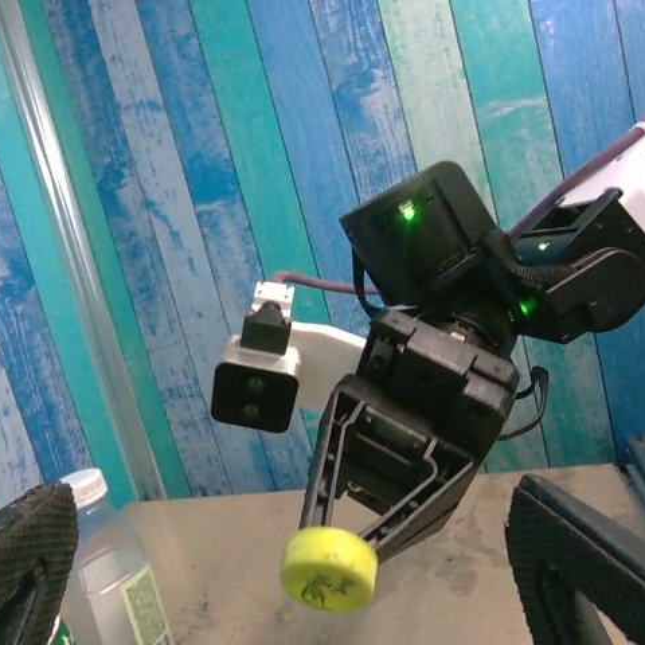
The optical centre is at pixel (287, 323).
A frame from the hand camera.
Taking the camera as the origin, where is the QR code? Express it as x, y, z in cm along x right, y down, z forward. [-11.7, 21.4, 41.5]
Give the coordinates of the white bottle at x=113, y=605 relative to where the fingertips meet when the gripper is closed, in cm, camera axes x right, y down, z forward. [-13.5, 18.5, 30.6]
